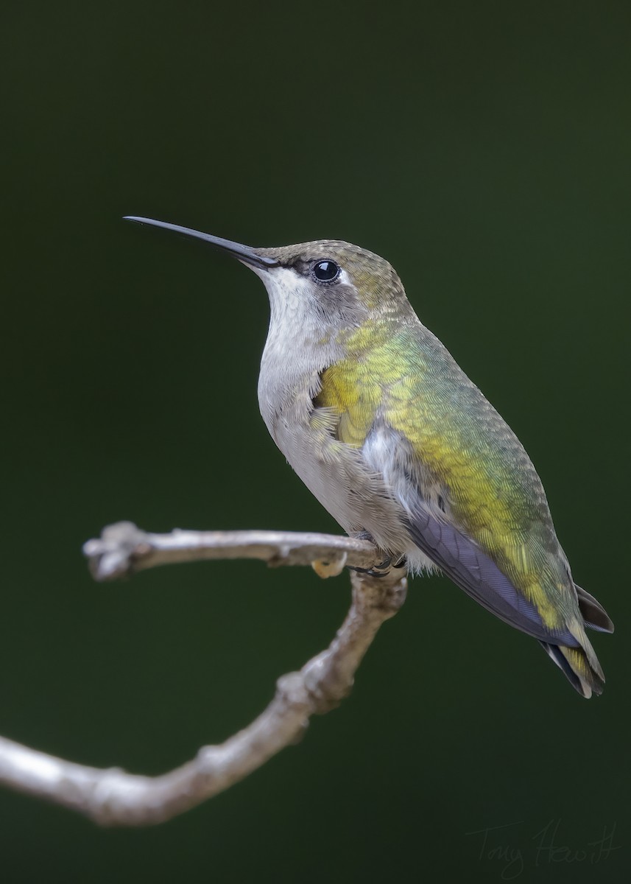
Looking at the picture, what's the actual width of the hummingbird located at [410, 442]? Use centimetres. 2.3
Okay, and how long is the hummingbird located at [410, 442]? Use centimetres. 8.0
